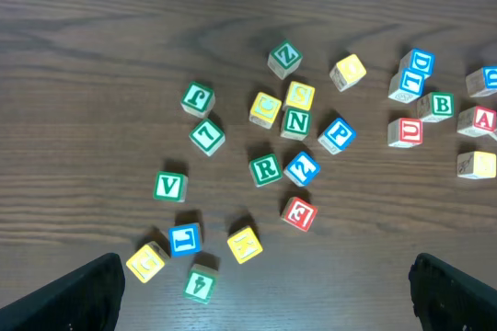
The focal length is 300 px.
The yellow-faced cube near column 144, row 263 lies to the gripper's left.
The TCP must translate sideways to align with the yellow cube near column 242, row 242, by 0.024 meters to the left.
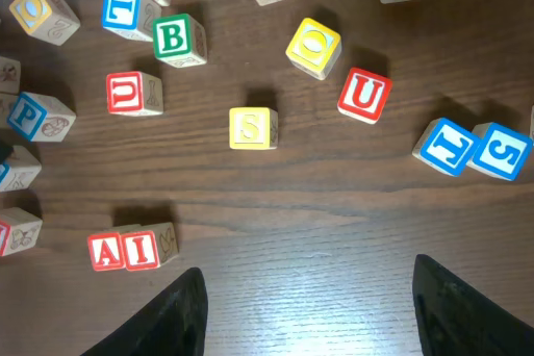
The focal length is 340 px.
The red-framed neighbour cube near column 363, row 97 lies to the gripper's right.
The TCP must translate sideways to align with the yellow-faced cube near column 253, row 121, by 0.035 meters to the left.
